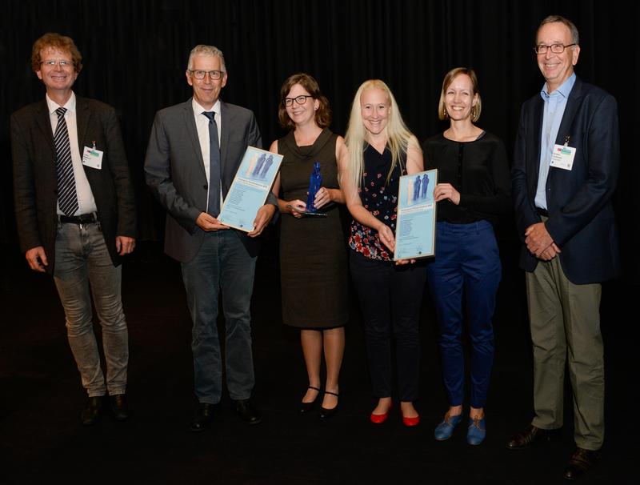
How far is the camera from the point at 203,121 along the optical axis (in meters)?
2.96

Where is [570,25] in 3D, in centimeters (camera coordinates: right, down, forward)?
(96, -83, 246)

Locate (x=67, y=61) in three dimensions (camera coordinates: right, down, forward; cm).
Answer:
(-115, -83, 294)

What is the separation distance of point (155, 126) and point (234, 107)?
373mm

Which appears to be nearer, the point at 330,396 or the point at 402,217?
the point at 402,217

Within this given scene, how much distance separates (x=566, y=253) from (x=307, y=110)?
1.29m

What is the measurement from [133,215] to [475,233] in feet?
5.33

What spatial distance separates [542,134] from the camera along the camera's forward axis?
258 cm

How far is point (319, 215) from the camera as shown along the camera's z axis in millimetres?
2961

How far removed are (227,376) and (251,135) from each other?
1.19m

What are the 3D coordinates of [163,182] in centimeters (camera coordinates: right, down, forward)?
(-71, -28, 295)

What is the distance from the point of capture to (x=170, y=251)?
3023 mm

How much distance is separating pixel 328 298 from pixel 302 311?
0.15 m

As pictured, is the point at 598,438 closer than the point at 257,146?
Yes

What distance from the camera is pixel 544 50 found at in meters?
2.47

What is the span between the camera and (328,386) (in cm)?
324

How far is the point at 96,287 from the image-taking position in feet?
10.2

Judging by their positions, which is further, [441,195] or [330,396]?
[330,396]

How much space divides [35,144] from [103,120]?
0.32 metres

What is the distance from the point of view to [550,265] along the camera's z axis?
8.55 feet

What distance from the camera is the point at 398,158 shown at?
281 centimetres
